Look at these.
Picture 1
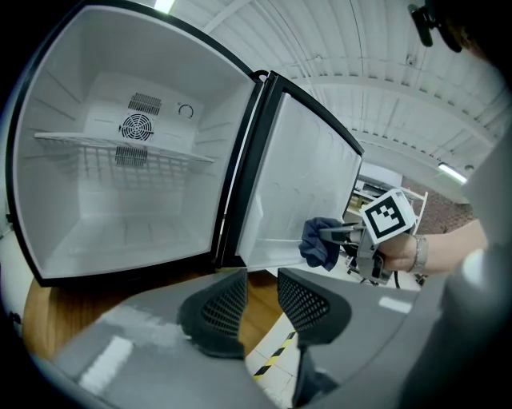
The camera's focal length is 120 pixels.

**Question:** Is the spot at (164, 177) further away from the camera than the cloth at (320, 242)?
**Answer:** Yes

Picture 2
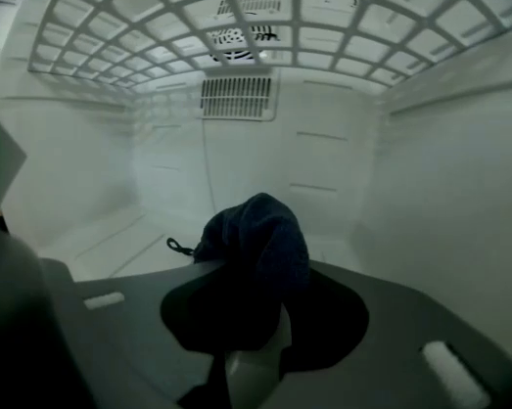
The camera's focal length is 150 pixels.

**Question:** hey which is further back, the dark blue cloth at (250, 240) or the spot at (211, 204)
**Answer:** The spot at (211, 204)

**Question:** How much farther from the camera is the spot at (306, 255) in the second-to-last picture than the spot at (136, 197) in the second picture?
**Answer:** 5.7 cm

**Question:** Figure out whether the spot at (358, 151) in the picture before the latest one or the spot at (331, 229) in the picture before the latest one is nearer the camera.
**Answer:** The spot at (331, 229) in the picture before the latest one

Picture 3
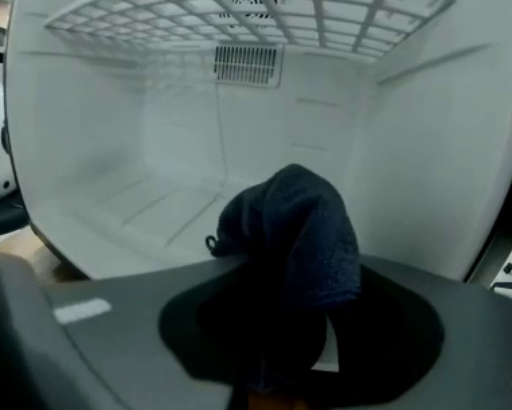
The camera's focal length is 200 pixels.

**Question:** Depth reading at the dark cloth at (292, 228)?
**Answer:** 8.3 cm

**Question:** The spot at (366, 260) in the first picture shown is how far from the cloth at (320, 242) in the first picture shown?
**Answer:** 11.1 cm

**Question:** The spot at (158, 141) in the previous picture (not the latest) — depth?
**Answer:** 18.7 cm

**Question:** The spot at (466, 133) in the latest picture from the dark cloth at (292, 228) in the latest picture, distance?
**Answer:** 8.2 cm

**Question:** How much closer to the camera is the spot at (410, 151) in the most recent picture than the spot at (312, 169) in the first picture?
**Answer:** 19.1 cm

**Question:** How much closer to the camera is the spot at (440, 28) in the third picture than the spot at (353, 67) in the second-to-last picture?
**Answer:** 4.9 cm

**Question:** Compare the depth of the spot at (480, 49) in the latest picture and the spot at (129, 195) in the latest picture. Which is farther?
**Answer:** The spot at (129, 195) in the latest picture

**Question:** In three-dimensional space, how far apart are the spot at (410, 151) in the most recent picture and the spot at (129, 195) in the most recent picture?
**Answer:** 31.5 cm

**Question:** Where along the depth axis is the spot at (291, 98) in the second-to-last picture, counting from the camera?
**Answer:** 13.4 cm

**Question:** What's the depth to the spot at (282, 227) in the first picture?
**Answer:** 31.0 cm

